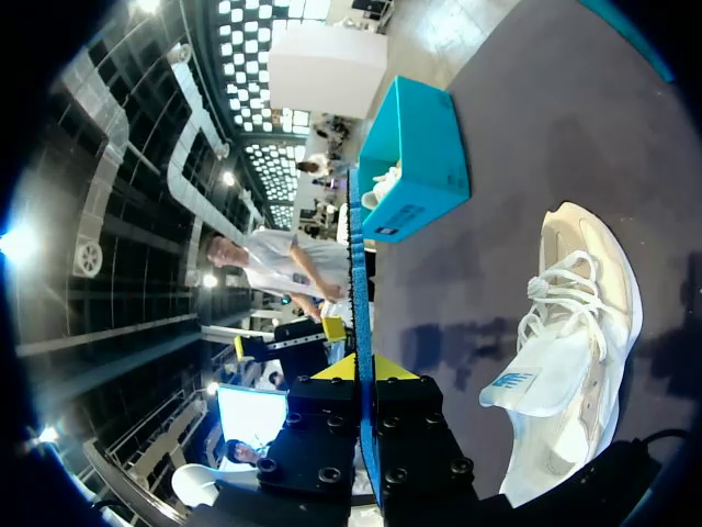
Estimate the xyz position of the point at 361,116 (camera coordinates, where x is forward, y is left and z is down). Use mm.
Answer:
(5215, 136, -4097)

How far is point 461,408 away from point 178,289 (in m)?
6.855

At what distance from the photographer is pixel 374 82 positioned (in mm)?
4134

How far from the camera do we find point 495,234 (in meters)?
0.310

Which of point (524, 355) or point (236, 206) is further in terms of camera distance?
point (236, 206)

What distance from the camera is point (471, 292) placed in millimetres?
358

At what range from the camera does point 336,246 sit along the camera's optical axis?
133.5cm

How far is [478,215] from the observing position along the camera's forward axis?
1.144 ft

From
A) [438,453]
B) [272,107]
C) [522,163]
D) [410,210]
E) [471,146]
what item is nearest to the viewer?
[438,453]

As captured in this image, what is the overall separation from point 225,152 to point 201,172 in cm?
126.2

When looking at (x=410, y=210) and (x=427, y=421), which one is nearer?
(x=427, y=421)

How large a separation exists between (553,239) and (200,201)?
24.146 ft

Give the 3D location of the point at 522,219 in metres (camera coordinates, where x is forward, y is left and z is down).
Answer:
(0.255, -0.211, -0.069)

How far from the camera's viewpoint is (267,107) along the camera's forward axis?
4.937 meters

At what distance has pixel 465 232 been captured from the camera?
385 mm

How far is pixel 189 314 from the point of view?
5182 mm

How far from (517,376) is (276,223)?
27.312 feet
